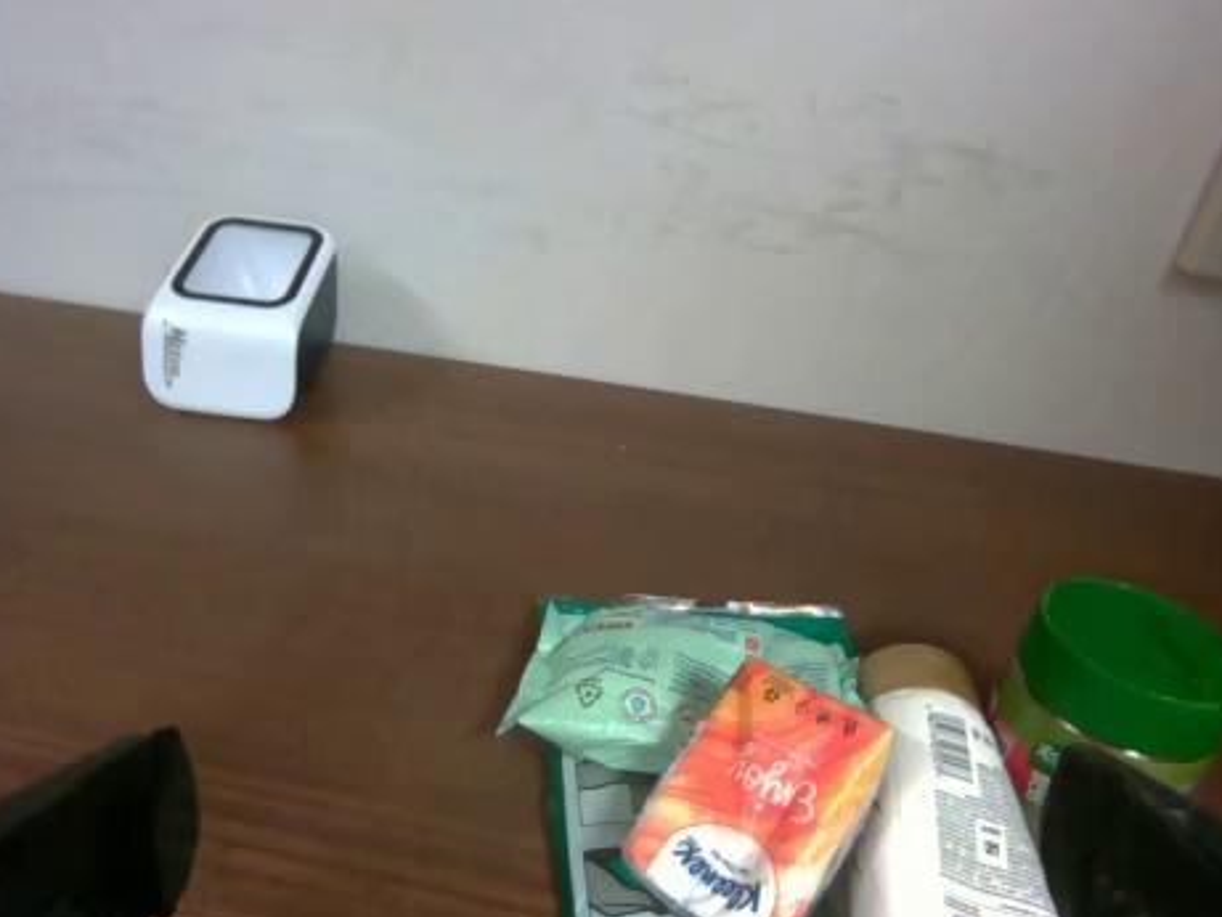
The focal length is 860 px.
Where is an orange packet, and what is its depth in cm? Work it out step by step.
Position in the image: (748, 822)
Edge pixels: (678, 755), (844, 855)
Span in pixels = √((844 − 678)² + (855 − 755)²) = 194 px
Physical span ≈ 5.4 cm
Depth = focal length × physical span / span in pixels = 860 × 5.4 / 194 = 23.9 cm
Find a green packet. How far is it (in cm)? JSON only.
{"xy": [637, 661], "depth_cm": 31.2}
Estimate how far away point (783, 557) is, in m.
0.457
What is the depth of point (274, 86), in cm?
55.5
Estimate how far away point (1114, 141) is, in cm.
52.0
